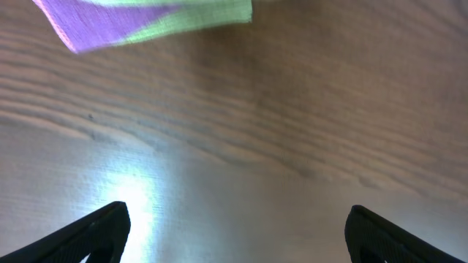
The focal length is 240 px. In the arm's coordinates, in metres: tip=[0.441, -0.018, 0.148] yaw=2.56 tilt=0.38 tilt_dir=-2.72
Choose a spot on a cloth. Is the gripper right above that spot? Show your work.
Cloth: at (93, 25)
Where the gripper would land: (203, 144)
Offset right in the picture ~ -0.079 m
Offset up in the picture ~ 0.096 m
Picture right, in the arm's axes = (cos(yaw), sin(yaw)) = (cos(2.56), sin(2.56)) = (-0.836, 0.549)
Picture up, in the arm's axes = (-sin(yaw), cos(yaw)) = (-0.549, -0.836)
Move = offset right * picture right + offset up * picture up = -0.079 * (-0.836, 0.549) + 0.096 * (-0.549, -0.836) = (0.013, -0.124) m
New position = tip + move = (0.441, -0.018) + (0.013, -0.124) = (0.454, -0.142) m
Length of the move = sqrt(0.013**2 + (-0.124)**2) = 0.125 m
Lined up (within 0.02 m)? 0.125 >= 0.02, so no
